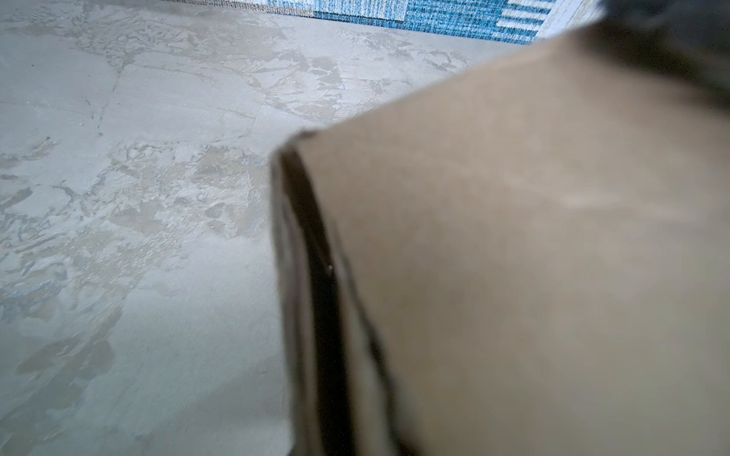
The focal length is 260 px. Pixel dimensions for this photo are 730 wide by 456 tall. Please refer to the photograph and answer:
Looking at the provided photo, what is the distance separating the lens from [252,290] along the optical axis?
6.97 inches

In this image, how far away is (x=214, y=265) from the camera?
182 millimetres

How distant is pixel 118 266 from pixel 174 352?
0.072 meters

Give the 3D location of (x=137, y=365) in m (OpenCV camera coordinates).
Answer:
(-0.126, 0.081, 0.152)

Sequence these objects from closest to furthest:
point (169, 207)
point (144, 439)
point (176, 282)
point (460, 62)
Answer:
1. point (144, 439)
2. point (176, 282)
3. point (169, 207)
4. point (460, 62)

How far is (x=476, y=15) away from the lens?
0.375 m

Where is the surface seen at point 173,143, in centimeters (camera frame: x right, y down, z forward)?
(-15.5, -6.3, 22.5)

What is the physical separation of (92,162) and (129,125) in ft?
0.139

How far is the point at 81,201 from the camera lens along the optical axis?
0.193m

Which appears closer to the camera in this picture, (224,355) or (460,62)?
(224,355)

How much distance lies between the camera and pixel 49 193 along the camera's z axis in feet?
0.633

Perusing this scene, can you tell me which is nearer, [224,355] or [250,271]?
[224,355]

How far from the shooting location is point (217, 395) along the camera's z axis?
0.149 m

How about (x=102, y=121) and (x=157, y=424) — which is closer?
(x=157, y=424)

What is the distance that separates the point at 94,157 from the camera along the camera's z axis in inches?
8.31

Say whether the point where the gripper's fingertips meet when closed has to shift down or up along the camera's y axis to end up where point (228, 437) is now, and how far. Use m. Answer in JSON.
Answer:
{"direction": "down", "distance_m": 0.062}

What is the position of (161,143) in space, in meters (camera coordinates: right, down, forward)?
(-0.166, -0.063, 0.224)

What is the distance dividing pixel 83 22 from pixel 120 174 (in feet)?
0.732

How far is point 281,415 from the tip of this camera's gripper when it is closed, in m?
0.086

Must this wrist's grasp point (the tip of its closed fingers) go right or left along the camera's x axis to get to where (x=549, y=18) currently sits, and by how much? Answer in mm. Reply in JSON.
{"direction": "right", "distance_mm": 298}

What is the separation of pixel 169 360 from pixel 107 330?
44 millimetres

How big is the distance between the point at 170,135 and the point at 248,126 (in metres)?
0.067

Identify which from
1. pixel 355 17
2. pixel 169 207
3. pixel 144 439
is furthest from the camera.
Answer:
pixel 355 17

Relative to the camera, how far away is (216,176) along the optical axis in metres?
0.215

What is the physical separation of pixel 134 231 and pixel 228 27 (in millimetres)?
258

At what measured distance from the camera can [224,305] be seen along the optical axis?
6.73 inches

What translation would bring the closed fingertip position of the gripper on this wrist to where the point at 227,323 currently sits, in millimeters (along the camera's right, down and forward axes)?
(-79, 12, 72)
